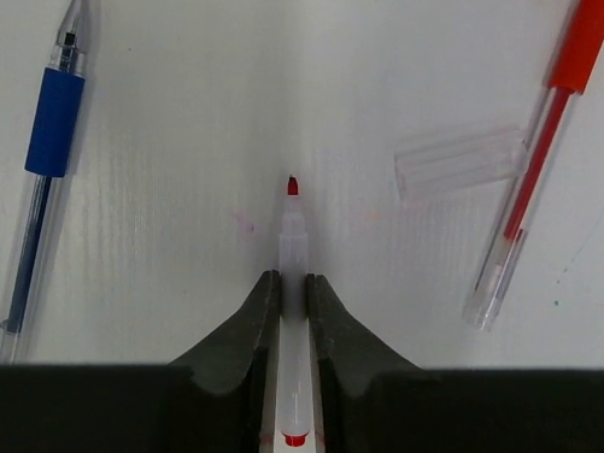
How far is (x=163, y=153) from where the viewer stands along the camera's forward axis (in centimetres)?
14.1

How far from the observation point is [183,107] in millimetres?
140

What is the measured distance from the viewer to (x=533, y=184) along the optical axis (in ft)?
0.504

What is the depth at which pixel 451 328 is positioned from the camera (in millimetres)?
162

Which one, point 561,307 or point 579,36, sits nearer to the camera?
point 579,36

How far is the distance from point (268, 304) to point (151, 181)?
5.6 centimetres

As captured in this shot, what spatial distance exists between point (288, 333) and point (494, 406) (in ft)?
0.376

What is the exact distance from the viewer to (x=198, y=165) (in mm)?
143

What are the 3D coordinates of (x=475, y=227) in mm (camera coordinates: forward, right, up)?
(157, 58, 0)

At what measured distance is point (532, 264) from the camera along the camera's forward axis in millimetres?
162

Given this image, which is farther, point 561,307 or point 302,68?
point 561,307

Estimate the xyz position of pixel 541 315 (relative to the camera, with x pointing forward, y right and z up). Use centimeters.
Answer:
(16.6, 8.5, -3.2)

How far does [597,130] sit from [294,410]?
0.450 feet

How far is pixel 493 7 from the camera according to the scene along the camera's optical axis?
146mm

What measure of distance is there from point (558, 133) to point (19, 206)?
0.563 ft

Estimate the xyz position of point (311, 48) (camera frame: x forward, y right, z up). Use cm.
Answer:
(14.2, 0.3, 5.4)

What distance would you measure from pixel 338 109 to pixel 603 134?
9.2cm

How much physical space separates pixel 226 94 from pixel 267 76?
1.3cm

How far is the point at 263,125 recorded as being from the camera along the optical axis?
14.4cm

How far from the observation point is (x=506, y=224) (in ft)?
0.515

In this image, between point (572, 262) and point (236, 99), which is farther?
point (572, 262)
